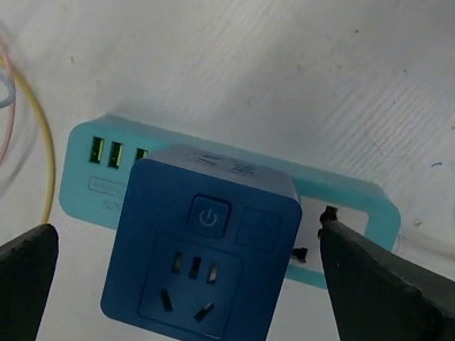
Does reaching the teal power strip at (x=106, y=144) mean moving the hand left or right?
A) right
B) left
B) left
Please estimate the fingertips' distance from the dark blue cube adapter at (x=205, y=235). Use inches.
0.2 in
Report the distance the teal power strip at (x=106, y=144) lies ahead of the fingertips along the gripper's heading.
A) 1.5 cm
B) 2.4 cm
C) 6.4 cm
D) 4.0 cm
C) 6.4 cm
